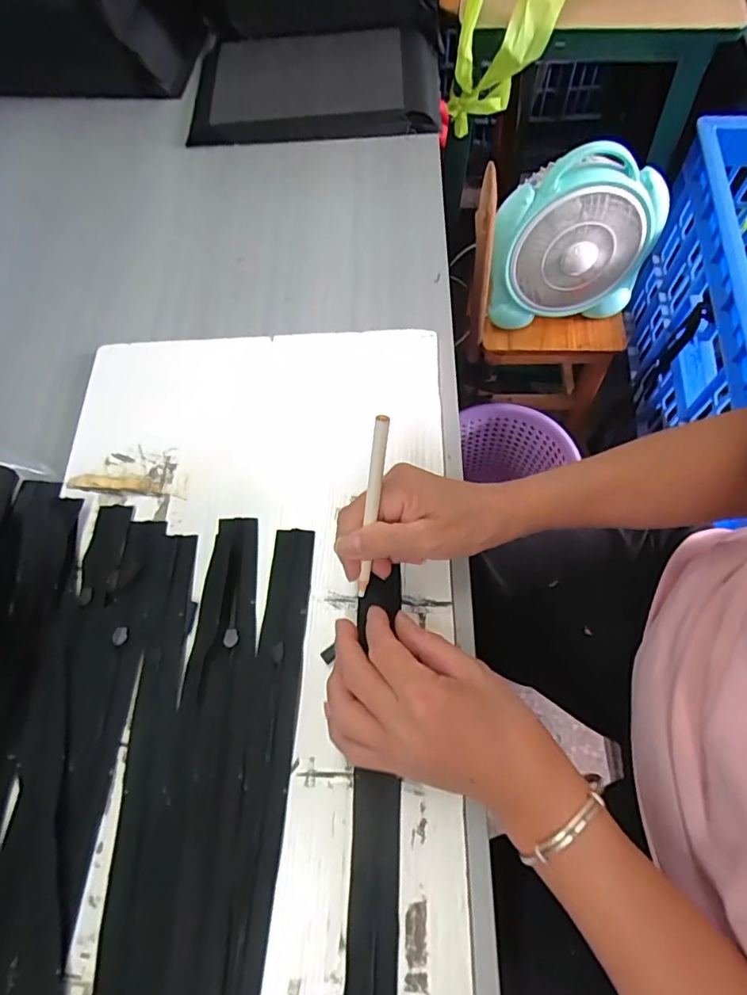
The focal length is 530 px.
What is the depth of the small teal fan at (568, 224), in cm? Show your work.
Opposite edges: (589, 142), (587, 318)
Real span parallel to the image plane ~ 25.7 cm
Span in pixels = sqrt((589 - 587)**2 + (318 - 142)**2) = 176 px
Depth = focal length * real span / span in pixels = 530 * 25.7 / 176 = 77.4 cm
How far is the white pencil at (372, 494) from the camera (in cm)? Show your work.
Opposite edges: (383, 414), (361, 598)
Real span parallel to the image plane ~ 12.0 cm
Span in pixels = sqrt((383 - 361)**2 + (598 - 414)**2) = 185 px
Depth = focal length * real span / span in pixels = 530 * 12.0 / 185 = 34.4 cm
